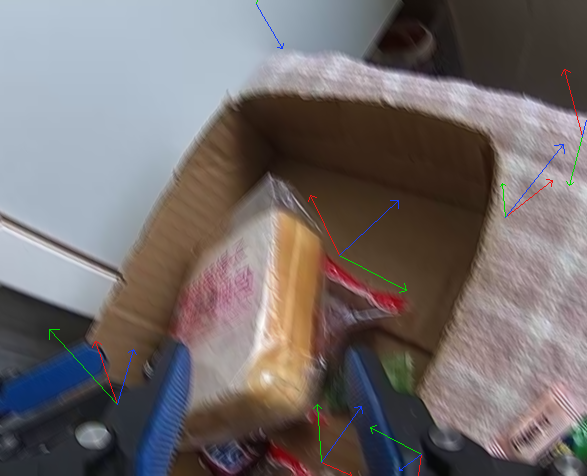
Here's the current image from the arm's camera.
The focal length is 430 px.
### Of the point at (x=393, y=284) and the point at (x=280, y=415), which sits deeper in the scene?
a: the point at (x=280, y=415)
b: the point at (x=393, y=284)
b

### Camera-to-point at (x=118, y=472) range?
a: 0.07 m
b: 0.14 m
a

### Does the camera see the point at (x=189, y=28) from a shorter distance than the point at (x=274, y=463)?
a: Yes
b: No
b

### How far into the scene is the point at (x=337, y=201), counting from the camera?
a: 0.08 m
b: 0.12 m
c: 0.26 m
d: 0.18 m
c

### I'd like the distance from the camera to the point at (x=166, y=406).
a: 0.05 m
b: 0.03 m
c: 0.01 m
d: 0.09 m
d

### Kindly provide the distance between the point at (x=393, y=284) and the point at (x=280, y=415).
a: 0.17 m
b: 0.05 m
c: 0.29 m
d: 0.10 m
d

